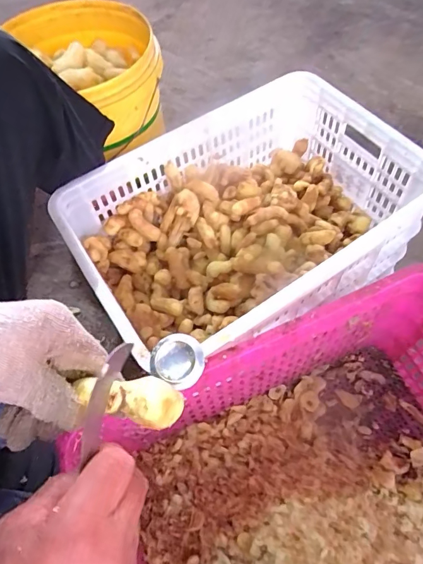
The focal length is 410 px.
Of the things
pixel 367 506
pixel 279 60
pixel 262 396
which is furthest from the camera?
pixel 279 60

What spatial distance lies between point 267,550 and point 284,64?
114.9cm

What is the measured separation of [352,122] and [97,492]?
2.171 feet

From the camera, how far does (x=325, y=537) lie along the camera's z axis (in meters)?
0.53

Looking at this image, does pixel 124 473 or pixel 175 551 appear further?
pixel 175 551

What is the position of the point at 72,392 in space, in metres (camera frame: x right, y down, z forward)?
(-0.102, 0.081, 0.314)

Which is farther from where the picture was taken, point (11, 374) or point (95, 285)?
point (95, 285)

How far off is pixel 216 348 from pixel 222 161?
427 mm

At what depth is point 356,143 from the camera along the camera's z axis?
0.71 m

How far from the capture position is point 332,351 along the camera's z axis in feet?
2.20

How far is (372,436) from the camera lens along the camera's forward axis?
0.68 m

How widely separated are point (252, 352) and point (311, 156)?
49.2cm

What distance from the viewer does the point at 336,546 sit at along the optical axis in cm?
52.7

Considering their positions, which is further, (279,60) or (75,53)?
(279,60)

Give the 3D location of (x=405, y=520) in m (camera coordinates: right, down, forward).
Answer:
(0.276, 0.337, 0.600)

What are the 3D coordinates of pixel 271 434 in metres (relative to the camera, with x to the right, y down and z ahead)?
(0.098, 0.242, 0.677)

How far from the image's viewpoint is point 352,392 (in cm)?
71.2

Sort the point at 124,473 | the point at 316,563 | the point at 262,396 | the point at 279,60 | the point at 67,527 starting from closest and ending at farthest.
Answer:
1. the point at 67,527
2. the point at 124,473
3. the point at 316,563
4. the point at 262,396
5. the point at 279,60

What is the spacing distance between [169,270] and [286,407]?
304 mm

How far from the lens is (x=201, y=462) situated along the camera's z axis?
64.6 cm

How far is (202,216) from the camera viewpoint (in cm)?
71.8

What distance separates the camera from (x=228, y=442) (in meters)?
0.66

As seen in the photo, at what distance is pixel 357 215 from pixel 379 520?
50.1 cm
